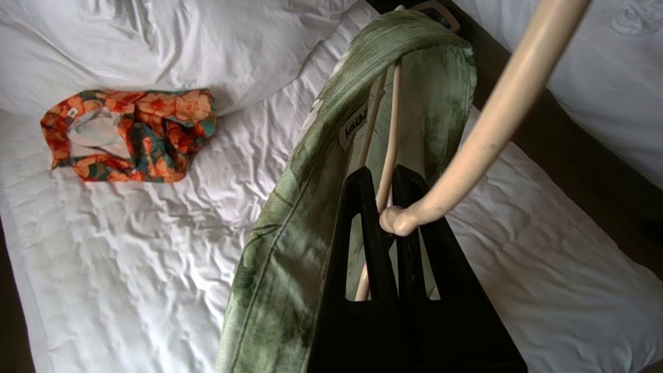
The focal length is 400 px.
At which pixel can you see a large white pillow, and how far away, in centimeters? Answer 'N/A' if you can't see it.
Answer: (157, 26), 97.7 centimetres
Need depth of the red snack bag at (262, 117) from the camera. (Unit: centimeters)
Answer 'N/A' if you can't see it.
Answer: N/A
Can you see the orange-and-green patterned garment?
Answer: Yes
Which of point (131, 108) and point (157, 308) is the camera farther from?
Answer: Point (131, 108)
